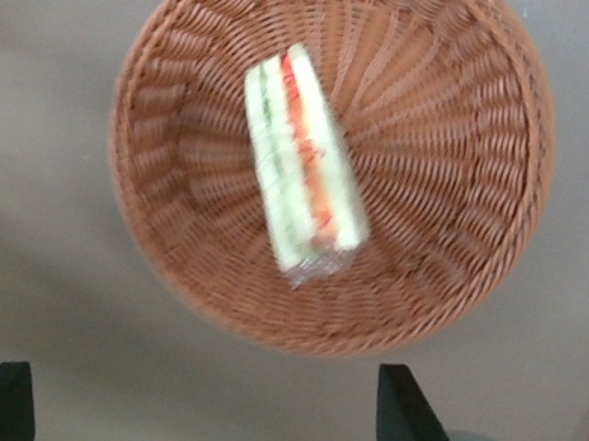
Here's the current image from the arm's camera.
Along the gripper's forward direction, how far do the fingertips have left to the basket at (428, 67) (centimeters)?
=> 25.5 centimeters
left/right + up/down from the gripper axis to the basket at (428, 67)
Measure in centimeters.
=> right 13.3 centimeters, then up 9.2 centimeters
